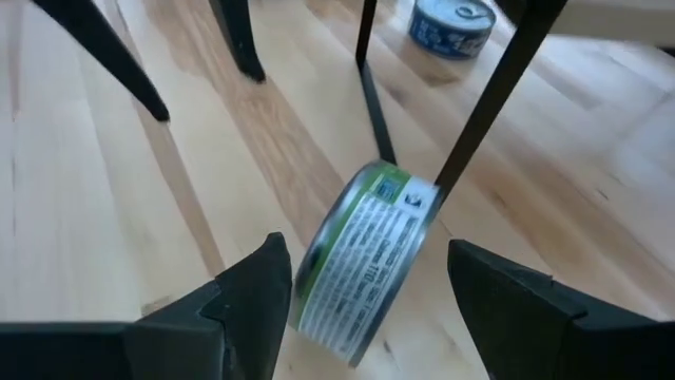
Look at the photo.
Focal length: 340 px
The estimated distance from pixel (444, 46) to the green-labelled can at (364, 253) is 28 cm.
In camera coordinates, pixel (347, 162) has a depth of 24 cm.
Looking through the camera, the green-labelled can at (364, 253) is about 11 cm away.
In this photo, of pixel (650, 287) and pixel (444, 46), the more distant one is pixel (444, 46).
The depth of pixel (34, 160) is 20 cm.
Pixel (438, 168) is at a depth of 26 cm.
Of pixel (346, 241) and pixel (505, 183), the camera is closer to pixel (346, 241).
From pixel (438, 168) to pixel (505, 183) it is 5 cm.
